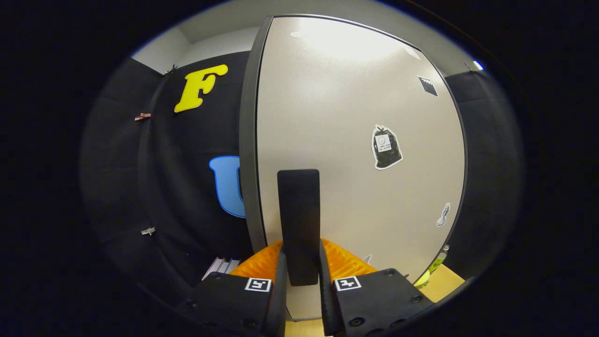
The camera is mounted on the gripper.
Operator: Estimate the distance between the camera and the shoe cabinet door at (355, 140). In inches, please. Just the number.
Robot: 5.7
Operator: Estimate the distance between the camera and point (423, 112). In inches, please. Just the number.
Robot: 5.9
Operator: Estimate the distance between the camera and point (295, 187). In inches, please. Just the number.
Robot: 4.2
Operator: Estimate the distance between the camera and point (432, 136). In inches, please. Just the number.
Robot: 6.1
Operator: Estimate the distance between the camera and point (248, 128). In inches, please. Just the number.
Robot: 5.3
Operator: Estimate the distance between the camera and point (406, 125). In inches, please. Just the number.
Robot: 5.8
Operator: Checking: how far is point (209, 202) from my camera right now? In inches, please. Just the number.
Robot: 22.1
